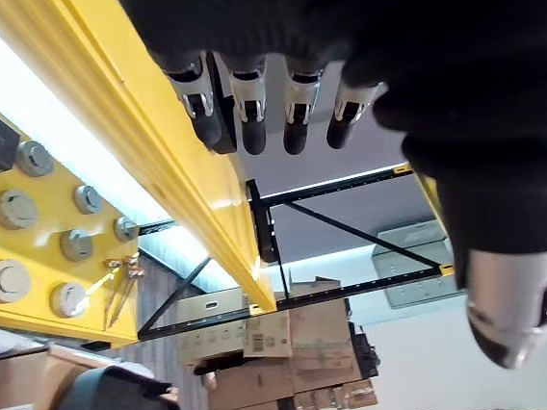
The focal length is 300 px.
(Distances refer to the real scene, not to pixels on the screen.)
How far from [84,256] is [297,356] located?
4.003 ft

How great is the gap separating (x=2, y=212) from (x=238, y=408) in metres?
1.755

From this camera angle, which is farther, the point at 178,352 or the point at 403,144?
the point at 178,352

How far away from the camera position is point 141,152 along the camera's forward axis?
0.279m

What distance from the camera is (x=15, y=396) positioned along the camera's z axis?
270 millimetres

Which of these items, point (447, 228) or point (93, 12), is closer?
point (447, 228)

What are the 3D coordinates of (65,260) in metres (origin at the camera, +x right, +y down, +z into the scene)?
(-0.526, 0.140, 0.741)

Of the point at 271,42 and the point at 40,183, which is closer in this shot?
the point at 271,42

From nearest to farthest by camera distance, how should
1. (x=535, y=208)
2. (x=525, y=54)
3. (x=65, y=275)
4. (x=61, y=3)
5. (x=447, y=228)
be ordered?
(x=525, y=54) → (x=535, y=208) → (x=447, y=228) → (x=61, y=3) → (x=65, y=275)

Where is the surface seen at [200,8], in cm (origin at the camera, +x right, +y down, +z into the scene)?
(-1.4, -3.7, 6.0)

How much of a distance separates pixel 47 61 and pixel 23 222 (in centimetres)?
61.2

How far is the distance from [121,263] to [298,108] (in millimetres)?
880

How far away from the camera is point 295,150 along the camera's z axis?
22.1 centimetres

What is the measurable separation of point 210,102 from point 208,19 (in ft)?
0.262

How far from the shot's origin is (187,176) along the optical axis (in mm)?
349

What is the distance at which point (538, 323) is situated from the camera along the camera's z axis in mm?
89

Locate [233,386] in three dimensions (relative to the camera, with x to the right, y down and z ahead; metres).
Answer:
(-0.256, 1.172, 1.843)

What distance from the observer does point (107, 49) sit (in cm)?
22.9

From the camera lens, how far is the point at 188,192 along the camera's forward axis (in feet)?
1.163

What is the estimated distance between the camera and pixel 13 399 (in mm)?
267

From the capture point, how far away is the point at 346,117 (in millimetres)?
181

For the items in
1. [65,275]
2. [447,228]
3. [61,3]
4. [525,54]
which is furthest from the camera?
[65,275]
